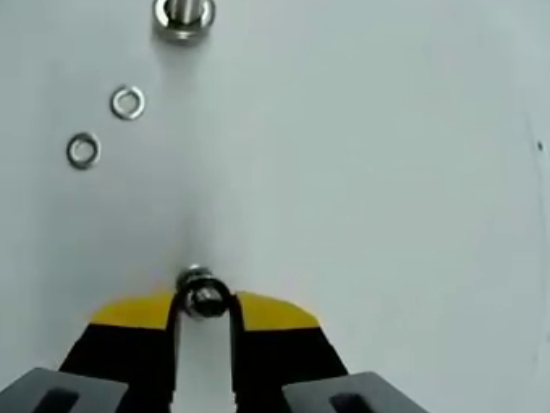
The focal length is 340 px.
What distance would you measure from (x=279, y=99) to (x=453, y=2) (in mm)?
240

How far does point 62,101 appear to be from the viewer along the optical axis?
15.4 cm

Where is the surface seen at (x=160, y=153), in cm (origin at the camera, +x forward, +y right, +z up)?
(17.0, -5.9, 2.7)

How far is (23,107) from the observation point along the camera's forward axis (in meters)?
0.146

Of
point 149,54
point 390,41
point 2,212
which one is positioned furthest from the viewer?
point 390,41

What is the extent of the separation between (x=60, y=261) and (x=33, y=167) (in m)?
0.053

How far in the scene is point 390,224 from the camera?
214 millimetres

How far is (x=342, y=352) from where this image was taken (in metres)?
0.198

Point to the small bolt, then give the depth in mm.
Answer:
(204, 293), 133 mm

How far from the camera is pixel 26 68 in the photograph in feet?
0.481

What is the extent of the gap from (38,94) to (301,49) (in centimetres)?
16.4

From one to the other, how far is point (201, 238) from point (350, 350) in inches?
4.62

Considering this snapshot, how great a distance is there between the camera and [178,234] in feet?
0.561

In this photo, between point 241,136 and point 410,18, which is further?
point 410,18

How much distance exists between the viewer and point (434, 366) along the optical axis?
0.737 ft

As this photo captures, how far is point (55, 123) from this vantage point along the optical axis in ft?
0.499

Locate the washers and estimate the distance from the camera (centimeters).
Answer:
(126, 101), 16.5 centimeters

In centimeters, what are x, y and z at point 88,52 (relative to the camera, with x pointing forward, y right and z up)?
(15.9, -10.4, 8.6)

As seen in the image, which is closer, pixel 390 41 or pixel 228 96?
pixel 228 96
